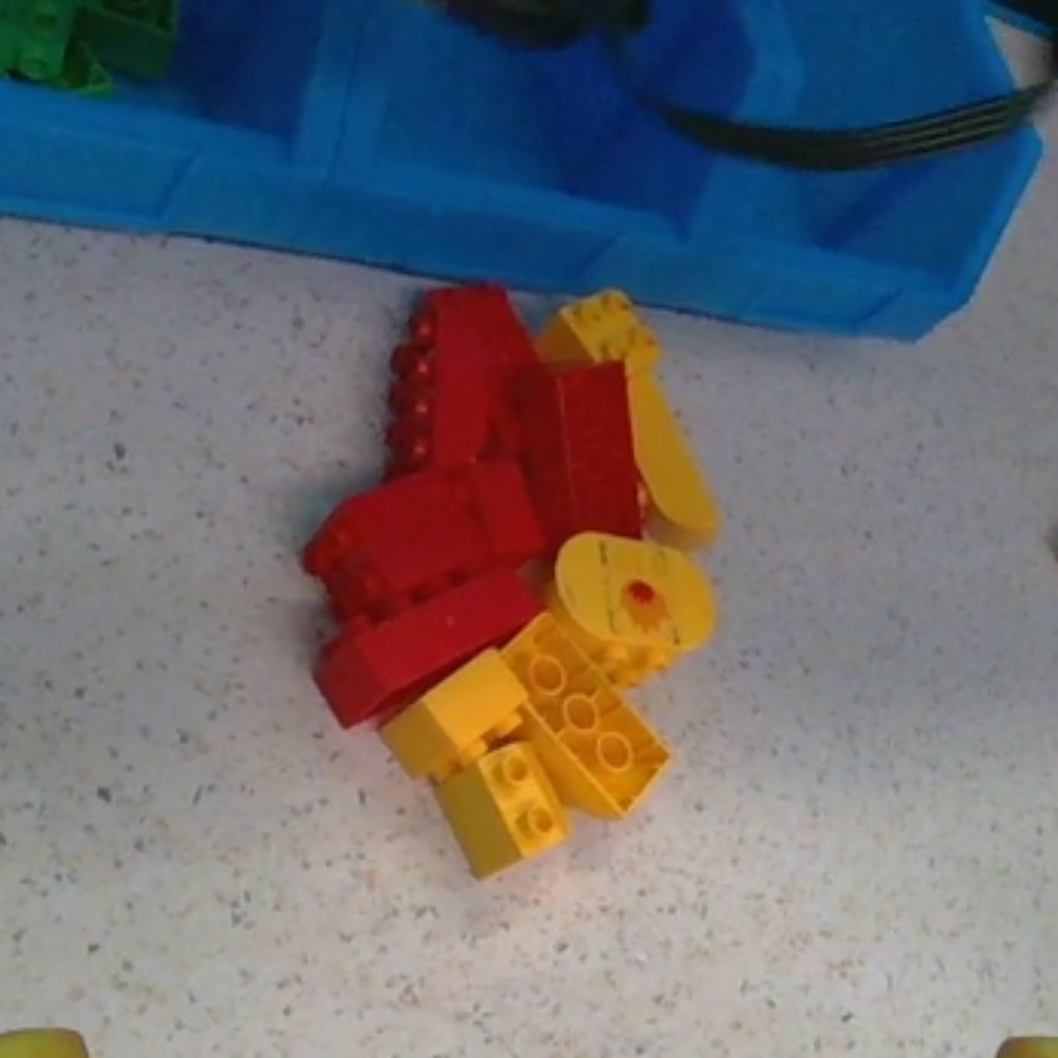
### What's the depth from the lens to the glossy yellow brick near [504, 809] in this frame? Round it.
34 centimeters.

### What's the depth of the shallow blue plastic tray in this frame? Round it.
34 centimeters.

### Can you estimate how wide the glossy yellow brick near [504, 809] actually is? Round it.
3 centimeters.

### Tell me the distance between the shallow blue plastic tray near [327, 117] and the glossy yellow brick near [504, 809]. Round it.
21 centimeters.

